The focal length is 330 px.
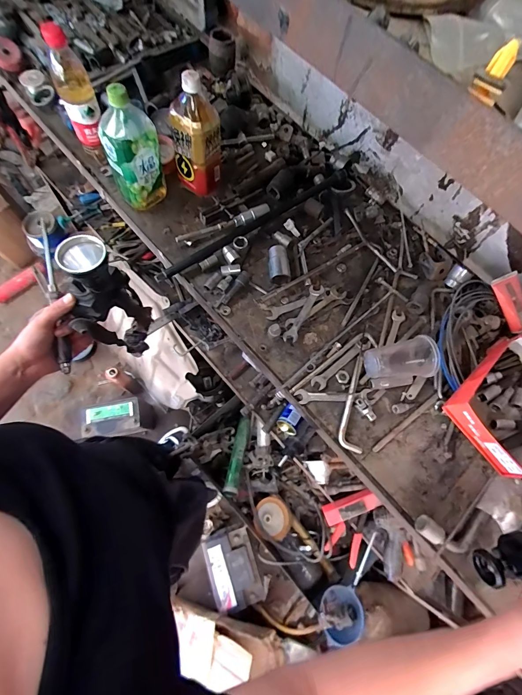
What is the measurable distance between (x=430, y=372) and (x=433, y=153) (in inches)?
19.96

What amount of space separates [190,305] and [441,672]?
0.979m

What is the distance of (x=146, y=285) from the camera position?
111.8 cm

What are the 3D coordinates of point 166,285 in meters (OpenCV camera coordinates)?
(-0.332, -0.219, 1.142)

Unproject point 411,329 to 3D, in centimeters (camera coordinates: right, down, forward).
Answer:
(30.3, -3.6, 65.6)

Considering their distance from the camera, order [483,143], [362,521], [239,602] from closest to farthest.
1. [483,143]
2. [362,521]
3. [239,602]

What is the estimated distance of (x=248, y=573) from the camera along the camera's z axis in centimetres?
113.7

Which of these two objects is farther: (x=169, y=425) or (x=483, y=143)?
(x=169, y=425)

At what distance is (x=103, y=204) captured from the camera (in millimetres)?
1203

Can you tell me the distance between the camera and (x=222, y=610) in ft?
3.472

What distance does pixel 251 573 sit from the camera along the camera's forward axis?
44.84 inches

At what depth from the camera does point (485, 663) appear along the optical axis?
1.085 ft

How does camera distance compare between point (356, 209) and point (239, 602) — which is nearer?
point (356, 209)

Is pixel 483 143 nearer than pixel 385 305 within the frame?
Yes

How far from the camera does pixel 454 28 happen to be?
5.89 inches

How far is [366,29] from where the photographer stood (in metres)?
0.136

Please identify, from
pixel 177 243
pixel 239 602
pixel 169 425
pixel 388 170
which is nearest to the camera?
pixel 177 243

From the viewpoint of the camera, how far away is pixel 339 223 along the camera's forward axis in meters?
0.728

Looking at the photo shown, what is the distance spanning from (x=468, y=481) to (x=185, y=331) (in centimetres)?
87.2

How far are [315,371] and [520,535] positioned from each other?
380 mm

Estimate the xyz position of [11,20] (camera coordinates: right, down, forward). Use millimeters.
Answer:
(-659, -865, 859)

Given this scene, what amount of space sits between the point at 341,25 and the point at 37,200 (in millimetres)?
2199

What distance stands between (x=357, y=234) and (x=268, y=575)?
1.306 m
